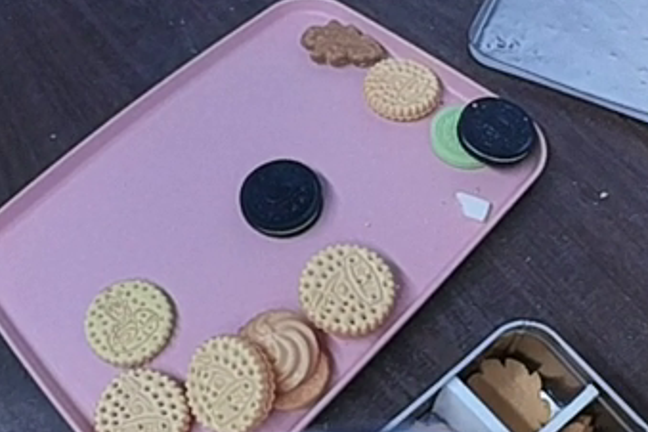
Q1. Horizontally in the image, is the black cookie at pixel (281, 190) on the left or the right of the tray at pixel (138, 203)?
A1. right

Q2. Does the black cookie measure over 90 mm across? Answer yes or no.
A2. no

